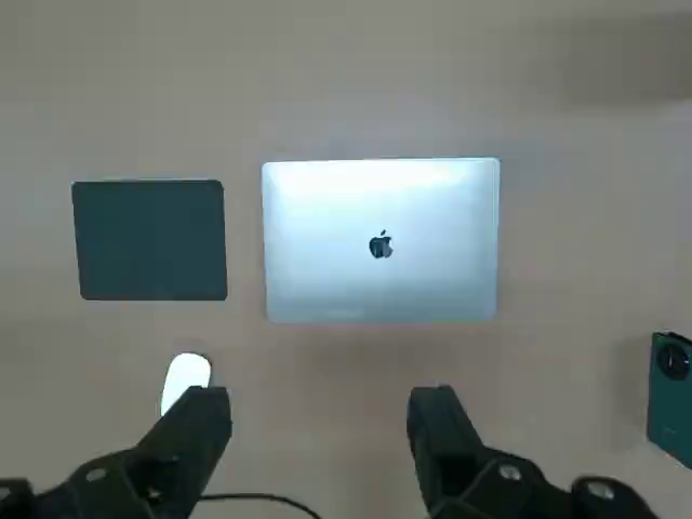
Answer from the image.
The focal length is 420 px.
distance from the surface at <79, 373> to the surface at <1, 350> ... 11.6 cm
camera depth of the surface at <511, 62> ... 52.6 cm
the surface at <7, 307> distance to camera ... 58.8 cm
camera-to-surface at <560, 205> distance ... 54.6 cm
